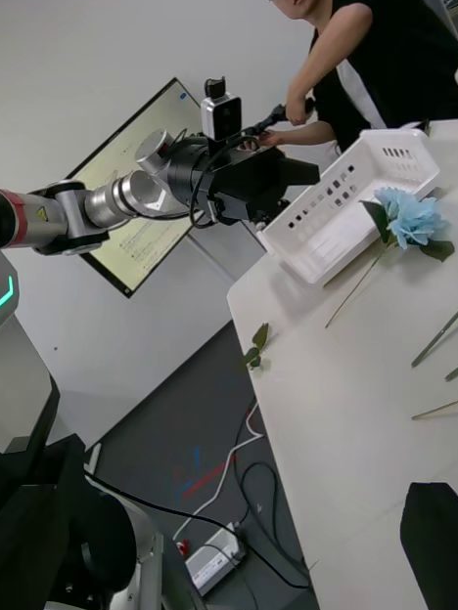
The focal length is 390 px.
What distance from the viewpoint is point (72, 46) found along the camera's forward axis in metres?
2.064

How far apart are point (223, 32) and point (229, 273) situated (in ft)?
4.714

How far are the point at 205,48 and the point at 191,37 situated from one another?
0.091 metres

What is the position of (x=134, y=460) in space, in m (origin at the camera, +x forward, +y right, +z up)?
(2.558, -0.632, -1.046)

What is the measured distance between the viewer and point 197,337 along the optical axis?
2926 millimetres

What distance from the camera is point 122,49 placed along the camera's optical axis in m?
2.110

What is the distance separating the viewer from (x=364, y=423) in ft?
1.718

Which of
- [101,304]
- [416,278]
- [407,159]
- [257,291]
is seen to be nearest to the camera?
[416,278]

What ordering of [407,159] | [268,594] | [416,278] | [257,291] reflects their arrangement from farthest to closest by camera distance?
[268,594] > [257,291] > [407,159] > [416,278]

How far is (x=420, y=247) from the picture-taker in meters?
0.686

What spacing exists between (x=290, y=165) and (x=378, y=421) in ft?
1.138

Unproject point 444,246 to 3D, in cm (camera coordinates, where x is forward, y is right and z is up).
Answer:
(64.0, 35.9, 9.7)

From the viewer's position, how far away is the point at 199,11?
2.101 m

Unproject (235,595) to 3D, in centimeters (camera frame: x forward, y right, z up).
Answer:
(136.4, 2.3, -104.5)

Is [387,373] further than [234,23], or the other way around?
[234,23]

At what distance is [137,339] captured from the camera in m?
2.833

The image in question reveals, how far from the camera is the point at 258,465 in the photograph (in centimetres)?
172.0

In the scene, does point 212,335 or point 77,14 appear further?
point 212,335

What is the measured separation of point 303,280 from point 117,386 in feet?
8.218

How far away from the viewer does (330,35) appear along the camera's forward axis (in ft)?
3.562

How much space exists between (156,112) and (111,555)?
2.162m

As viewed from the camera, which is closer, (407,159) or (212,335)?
(407,159)

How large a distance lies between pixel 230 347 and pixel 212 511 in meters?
1.135
